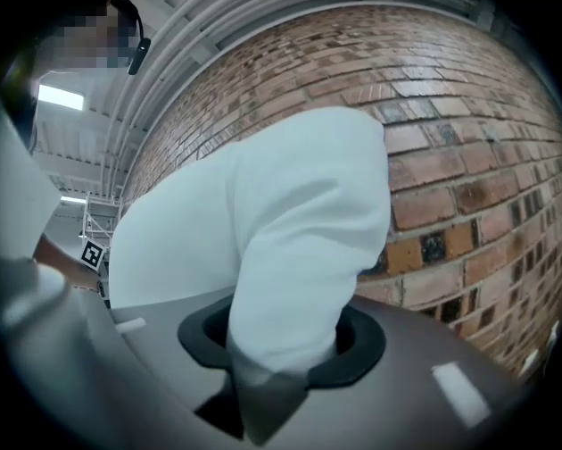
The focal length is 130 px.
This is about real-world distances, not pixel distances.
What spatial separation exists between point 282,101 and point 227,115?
7.46 inches

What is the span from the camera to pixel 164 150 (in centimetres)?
55.8

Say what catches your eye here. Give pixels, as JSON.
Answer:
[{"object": "cushion", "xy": [263, 229]}]

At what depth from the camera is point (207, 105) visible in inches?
15.95

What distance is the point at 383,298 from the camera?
0.517 feet

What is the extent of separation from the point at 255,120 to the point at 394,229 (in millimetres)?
368

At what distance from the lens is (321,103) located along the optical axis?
0.211 meters

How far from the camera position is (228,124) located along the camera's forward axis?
1.052 feet

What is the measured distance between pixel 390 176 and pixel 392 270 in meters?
0.140

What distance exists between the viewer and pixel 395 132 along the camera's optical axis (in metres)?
0.155

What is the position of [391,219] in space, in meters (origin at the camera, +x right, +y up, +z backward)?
(0.158, 0.008, -0.162)

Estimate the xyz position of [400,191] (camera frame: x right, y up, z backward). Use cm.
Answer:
(17.6, 4.8, -15.5)

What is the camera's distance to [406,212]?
0.497 ft

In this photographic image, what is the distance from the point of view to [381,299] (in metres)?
0.159
